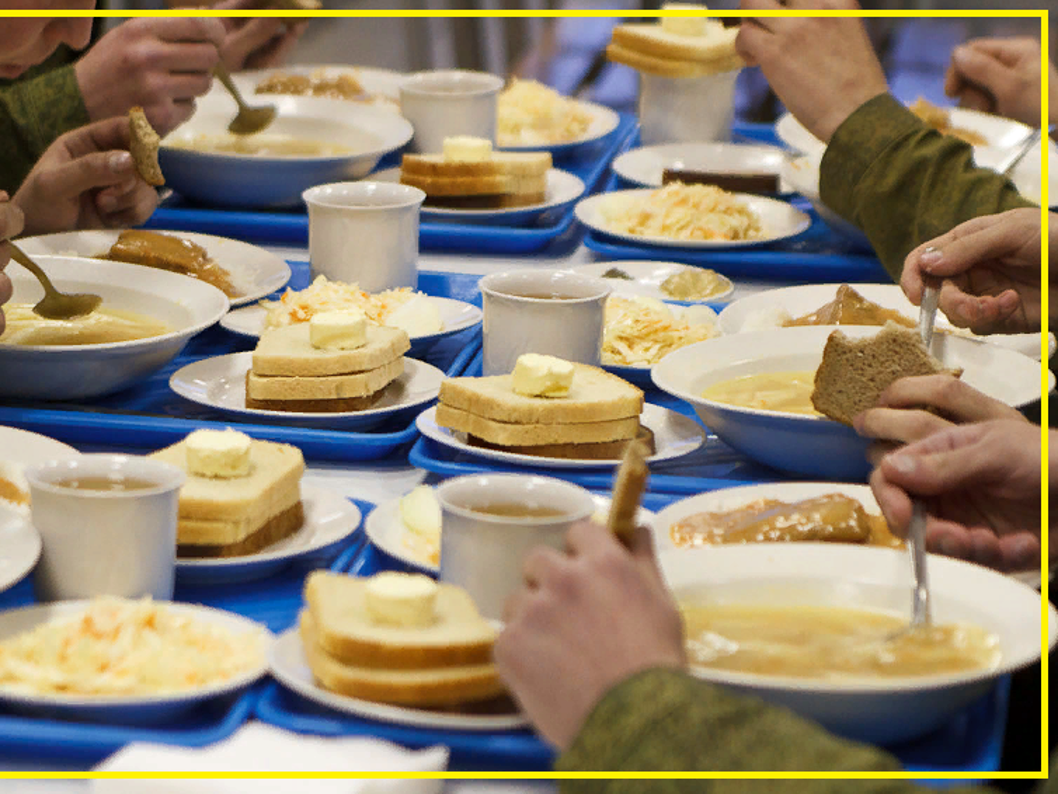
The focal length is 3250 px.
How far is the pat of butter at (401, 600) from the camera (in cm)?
164.2
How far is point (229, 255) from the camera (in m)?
2.223
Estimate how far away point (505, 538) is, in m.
1.690
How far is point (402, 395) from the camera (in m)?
1.980
